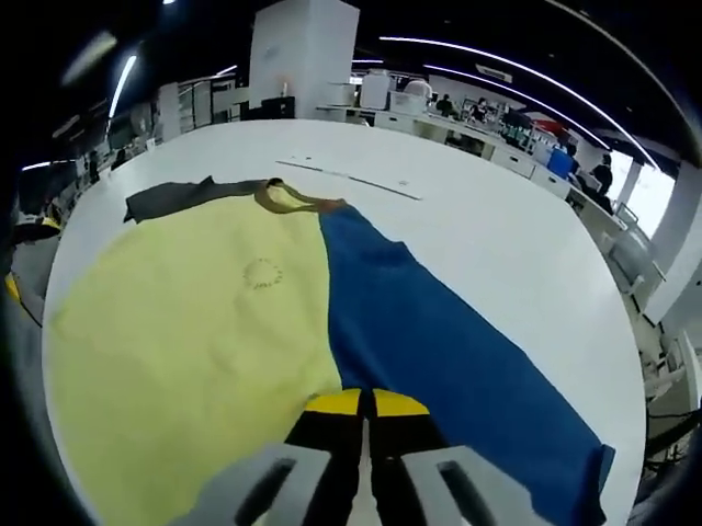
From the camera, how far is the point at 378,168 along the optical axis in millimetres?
386

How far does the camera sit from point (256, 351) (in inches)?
4.80

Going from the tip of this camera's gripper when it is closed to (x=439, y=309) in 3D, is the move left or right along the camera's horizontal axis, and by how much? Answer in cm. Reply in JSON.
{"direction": "right", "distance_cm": 4.6}

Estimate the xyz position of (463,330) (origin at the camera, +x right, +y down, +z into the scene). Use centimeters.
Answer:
(7.3, 3.6, 15.4)

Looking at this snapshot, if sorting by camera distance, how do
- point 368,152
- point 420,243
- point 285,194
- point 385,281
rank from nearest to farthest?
point 385,281, point 420,243, point 285,194, point 368,152

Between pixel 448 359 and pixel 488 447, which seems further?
pixel 448 359

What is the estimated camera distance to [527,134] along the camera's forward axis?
125.93 inches

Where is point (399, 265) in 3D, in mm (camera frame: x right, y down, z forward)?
(32, -13, 195)

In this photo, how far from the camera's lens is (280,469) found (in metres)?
0.05

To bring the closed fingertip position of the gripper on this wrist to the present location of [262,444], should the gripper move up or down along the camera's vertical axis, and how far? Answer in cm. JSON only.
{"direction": "down", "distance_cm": 2.7}

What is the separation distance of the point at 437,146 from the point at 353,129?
0.947ft

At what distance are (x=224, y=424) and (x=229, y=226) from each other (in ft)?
0.58

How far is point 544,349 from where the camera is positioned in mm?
153

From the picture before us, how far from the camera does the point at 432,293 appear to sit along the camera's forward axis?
177 mm

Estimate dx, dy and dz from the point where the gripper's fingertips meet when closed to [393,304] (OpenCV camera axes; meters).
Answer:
(0.011, -0.039, 0.036)

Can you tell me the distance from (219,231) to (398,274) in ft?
0.56

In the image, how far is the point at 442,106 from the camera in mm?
3824

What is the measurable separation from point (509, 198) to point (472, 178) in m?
0.10

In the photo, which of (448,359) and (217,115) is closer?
(448,359)

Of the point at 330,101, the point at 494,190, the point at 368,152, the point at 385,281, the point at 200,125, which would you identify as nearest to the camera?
the point at 385,281

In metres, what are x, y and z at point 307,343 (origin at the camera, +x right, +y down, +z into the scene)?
(-0.032, 0.037, 0.131)

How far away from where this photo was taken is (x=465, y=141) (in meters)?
3.41

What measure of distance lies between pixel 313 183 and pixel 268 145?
316 mm

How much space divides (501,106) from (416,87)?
7.161ft

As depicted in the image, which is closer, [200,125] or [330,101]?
[330,101]

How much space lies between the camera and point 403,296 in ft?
0.56

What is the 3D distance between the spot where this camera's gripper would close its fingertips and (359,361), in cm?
1.6
